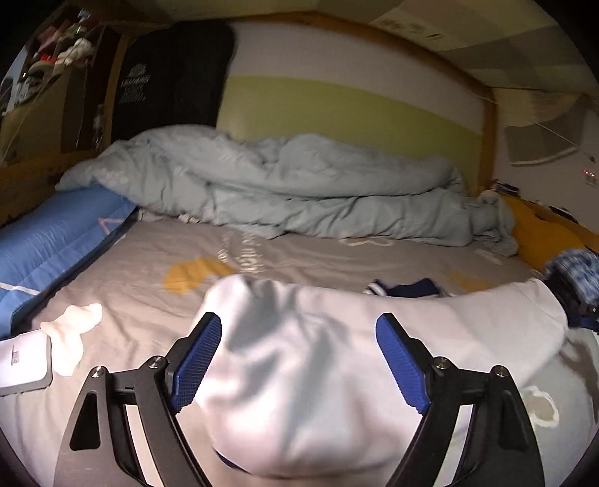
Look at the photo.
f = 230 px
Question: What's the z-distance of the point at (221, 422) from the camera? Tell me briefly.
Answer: The camera is 5.1 in from the point at (221, 422).

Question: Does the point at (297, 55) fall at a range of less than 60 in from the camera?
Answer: yes

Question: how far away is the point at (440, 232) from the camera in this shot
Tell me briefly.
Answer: Its depth is about 25.8 in.

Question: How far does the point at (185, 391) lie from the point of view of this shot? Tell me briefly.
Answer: About 2.6 in from the camera.

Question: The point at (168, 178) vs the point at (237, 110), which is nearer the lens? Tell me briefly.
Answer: Closer: the point at (168, 178)

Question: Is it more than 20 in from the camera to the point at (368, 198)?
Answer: yes

